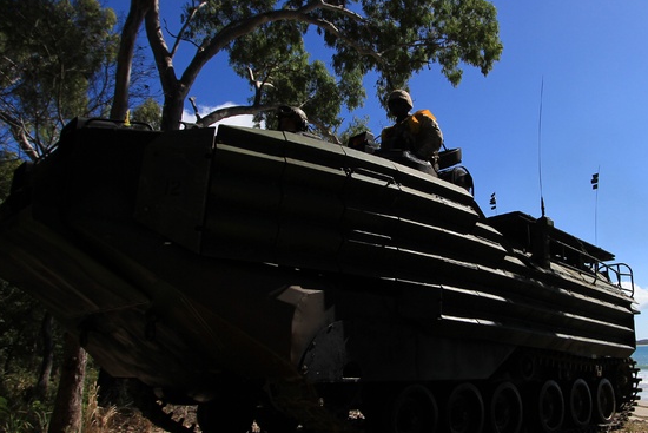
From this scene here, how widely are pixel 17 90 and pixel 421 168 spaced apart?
43.3 feet

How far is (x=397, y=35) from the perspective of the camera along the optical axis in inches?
652

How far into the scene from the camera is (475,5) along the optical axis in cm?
1654

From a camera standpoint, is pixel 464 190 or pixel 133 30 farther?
pixel 133 30

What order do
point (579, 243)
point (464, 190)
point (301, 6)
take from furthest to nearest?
point (301, 6) > point (579, 243) > point (464, 190)

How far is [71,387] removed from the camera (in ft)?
33.8

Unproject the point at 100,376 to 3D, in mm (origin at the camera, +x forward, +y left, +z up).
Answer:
(8221, 2520, -1854)

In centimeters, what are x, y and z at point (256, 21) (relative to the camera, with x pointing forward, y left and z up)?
(1430, 131, 395)

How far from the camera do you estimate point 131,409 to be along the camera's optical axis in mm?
12036

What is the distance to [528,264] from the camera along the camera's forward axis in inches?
329

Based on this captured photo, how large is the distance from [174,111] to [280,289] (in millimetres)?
8502

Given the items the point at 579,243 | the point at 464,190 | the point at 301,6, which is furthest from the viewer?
the point at 301,6

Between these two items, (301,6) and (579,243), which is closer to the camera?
(579,243)

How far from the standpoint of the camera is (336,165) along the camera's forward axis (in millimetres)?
6106

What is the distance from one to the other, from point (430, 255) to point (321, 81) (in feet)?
42.6

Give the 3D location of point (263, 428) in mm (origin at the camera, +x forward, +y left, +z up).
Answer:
(9019, 763, -2785)

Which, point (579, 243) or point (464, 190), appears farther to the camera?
point (579, 243)

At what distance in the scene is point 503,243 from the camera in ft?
26.4

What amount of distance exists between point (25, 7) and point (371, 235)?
1387 centimetres

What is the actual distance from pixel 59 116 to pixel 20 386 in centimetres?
675

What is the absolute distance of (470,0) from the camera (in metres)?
16.5

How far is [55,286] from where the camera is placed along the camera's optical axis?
647 cm

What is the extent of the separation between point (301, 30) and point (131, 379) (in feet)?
39.7
